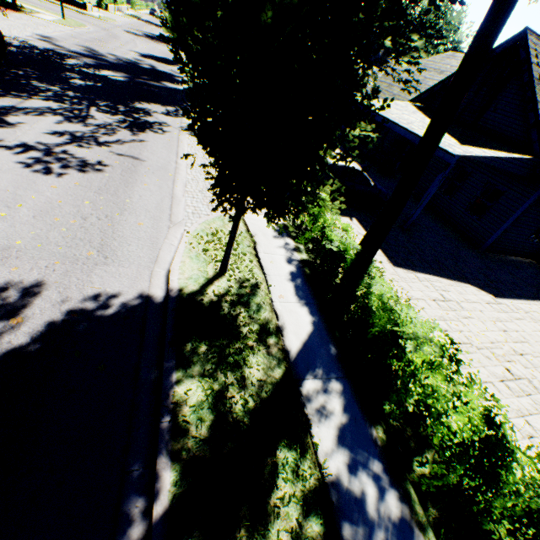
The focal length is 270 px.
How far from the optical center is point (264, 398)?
422 centimetres

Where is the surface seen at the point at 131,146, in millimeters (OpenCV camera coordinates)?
(-4948, -4406, 9625)

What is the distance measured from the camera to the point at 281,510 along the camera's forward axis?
3260mm

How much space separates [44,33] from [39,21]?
14.8 ft

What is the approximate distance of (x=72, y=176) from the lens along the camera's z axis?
23.6 ft

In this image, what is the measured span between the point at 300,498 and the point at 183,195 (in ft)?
25.1

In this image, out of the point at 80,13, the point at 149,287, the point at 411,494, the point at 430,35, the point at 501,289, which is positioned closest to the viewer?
the point at 430,35

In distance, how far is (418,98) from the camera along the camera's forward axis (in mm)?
16156

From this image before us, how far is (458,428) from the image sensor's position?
4.98m

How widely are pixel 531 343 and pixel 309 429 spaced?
811 cm

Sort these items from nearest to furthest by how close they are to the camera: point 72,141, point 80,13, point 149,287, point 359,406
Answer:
point 359,406 < point 149,287 < point 72,141 < point 80,13

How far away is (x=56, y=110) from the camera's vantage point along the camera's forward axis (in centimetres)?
997

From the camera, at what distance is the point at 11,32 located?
16156mm

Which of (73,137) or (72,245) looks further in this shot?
(73,137)

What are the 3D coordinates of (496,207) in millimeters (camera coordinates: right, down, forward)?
(10193, -2790, 12148)

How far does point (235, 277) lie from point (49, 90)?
1246cm

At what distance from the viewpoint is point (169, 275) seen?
5645 mm

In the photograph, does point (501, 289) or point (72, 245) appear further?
point (501, 289)

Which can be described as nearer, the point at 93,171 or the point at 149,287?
the point at 149,287

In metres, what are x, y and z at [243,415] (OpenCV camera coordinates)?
(-0.39, 2.12, 3.94)

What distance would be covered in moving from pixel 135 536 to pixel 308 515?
195 centimetres

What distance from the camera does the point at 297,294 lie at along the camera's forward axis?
20.6 ft

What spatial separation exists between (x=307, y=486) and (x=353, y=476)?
2.43ft
